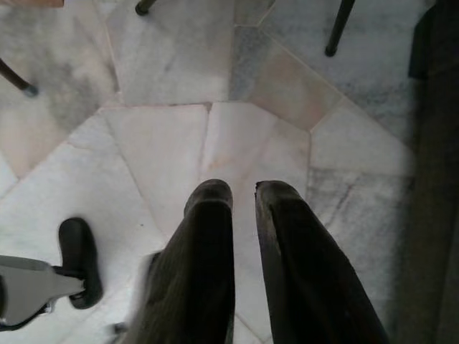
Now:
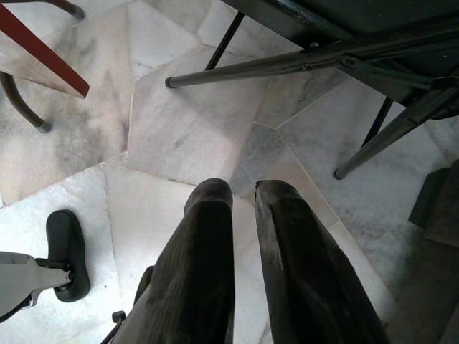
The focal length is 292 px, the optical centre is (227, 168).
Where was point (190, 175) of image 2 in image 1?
[189, 95]
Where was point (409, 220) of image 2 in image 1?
[409, 76]
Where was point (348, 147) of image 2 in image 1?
[331, 23]
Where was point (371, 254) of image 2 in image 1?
[382, 119]
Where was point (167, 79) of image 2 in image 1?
[136, 6]
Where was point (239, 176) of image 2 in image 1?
[236, 82]
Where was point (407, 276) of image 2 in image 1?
[421, 129]
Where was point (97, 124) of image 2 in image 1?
[82, 73]
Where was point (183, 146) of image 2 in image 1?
[173, 69]
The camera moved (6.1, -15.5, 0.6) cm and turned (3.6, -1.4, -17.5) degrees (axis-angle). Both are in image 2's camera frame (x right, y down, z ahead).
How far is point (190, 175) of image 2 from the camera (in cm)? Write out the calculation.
In image 1: (189, 95)
Lens distortion: small
Corrected for the turn = (189, 95) rotated by (-3.6, 1.4, 17.5) degrees = (217, 107)
Parallax in y = 107 - 175 = -68 px
Pixels from centre = 107 - 168 = -61 px
Depth = (focal length * move down - pixels from centre * move ahead) / parallax = (292 * (-15.5) - (-61) * 0.6) / (-68) = (-4526 - (-36.6)) / (-68) = -4489.4 / (-68) = 66.0 cm
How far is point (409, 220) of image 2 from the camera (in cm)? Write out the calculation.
In image 1: (409, 76)
Lens distortion: small
Corrected for the turn = (409, 76) rotated by (-3.6, 1.4, 17.5) degrees = (433, 154)
Parallax in y = 154 - 220 = -66 px
Pixels from centre = 154 - 168 = -14 px
Depth = (focal length * move down - pixels from centre * move ahead) / parallax = (292 * (-15.5) - (-14) * 0.6) / (-66) = (-4526 - (-8.4)) / (-66) = -4517.6 / (-66) = 68.4 cm
